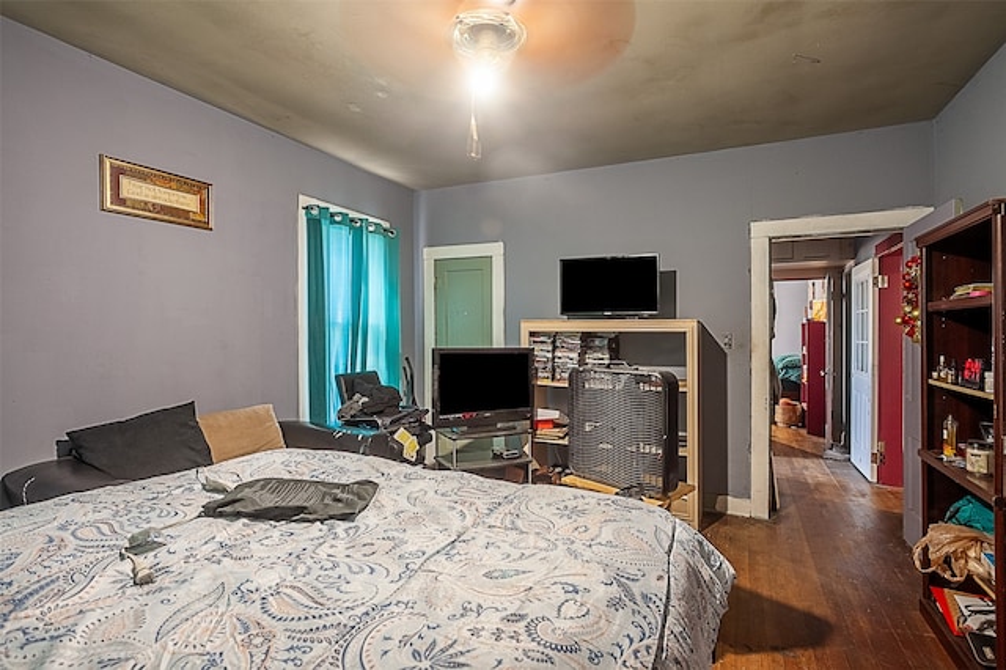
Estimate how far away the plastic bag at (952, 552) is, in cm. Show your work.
Edge pixels: (912, 552), (993, 552)
Real size ≈ 33.0 cm
Apparent size = 993 - 912 = 81 px
Focal length ≈ 530 px
Distance from the camera = focal length × real size / apparent size = 530 × 33.0 / 81 = 215.9 cm
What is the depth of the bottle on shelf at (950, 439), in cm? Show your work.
Edge pixels: (950, 414), (949, 458)
Real size ≈ 19.3 cm
Apparent size = √((950 - 949)² + (458 - 414)²) = 44 px
Distance from the camera = focal length × real size / apparent size = 530 × 19.3 / 44 = 232.5 cm
